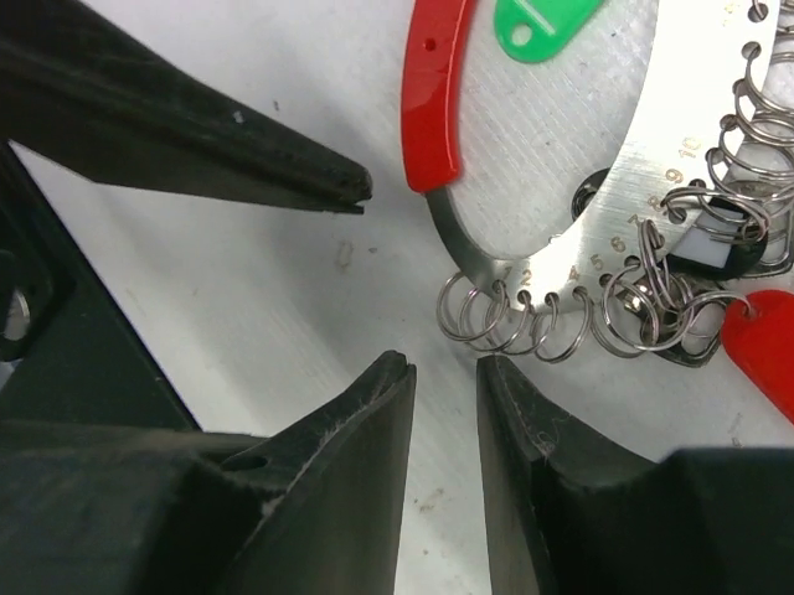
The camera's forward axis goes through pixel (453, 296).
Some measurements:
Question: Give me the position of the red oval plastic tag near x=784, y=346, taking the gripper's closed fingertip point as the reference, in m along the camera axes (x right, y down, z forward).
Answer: (0.086, -0.006, -0.016)

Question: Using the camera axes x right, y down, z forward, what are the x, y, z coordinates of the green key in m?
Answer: (0.023, -0.071, 0.143)

